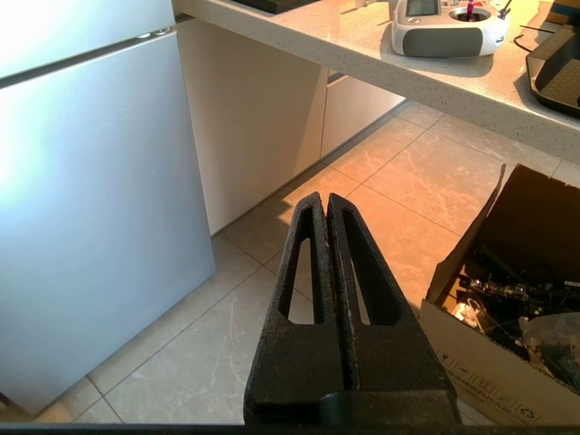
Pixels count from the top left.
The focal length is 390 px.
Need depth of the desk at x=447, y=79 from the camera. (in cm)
49.6 cm
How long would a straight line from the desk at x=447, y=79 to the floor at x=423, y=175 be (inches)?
43.6 in
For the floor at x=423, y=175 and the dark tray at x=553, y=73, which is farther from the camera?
the floor
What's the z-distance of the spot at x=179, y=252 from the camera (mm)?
1033 mm
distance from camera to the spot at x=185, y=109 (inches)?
32.8 in
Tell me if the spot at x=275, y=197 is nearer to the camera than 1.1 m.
no
